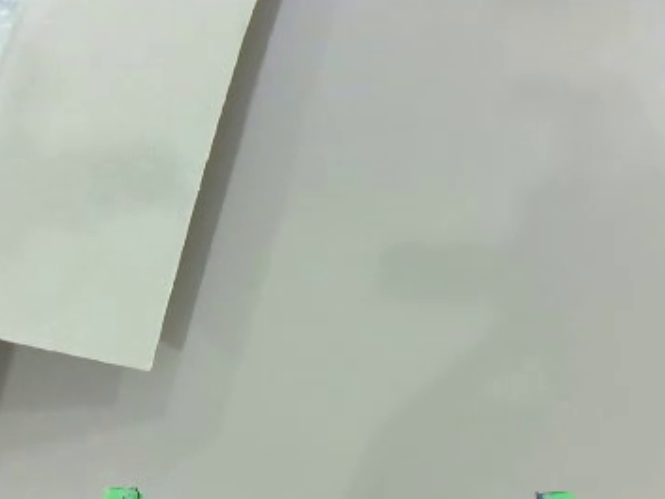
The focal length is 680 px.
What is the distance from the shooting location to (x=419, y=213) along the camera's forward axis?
16.70 inches

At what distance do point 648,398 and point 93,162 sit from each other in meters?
0.374

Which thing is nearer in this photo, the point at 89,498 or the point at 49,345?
the point at 49,345

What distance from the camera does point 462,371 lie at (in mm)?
410

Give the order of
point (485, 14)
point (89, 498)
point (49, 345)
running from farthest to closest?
1. point (485, 14)
2. point (89, 498)
3. point (49, 345)

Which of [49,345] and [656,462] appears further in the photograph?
[656,462]

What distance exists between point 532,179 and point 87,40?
0.285 m

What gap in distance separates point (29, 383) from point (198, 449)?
11.6 centimetres

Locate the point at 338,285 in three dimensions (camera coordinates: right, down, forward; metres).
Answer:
(0.003, 0.022, 0.414)

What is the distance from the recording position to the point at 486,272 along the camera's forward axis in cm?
42.1

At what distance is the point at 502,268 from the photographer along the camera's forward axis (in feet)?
1.385

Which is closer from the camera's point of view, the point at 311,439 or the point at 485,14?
the point at 311,439

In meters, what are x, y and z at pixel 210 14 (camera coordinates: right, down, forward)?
(-0.071, -0.137, 0.376)

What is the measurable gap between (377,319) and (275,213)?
9.0 centimetres

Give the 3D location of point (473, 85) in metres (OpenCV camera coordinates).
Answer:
(0.093, -0.111, 0.440)

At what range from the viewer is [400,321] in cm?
41.3

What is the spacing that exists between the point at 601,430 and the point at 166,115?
33.1cm

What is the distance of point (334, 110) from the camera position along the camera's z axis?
432 mm

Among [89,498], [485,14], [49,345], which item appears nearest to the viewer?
[49,345]

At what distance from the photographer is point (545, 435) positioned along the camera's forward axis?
1.334 ft

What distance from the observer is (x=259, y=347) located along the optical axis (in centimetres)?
40.6

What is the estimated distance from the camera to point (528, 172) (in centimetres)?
43.3

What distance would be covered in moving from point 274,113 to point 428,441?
8.95 inches
